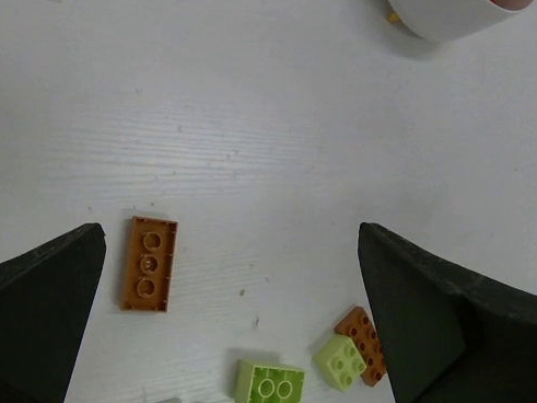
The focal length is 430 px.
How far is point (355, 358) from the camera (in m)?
0.356
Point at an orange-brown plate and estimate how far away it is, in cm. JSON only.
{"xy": [150, 263], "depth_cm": 30.1}
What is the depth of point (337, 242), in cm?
38.3
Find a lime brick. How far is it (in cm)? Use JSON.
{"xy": [269, 386], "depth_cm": 31.7}
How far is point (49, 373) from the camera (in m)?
0.110
